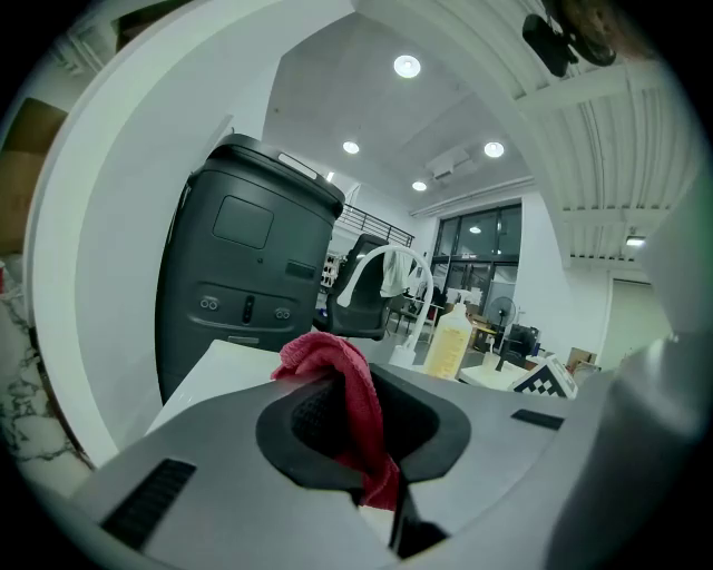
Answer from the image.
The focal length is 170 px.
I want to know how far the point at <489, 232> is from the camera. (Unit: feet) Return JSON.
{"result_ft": 16.1}
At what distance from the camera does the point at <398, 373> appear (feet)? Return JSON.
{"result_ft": 0.3}
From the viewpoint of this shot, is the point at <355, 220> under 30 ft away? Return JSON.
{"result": true}
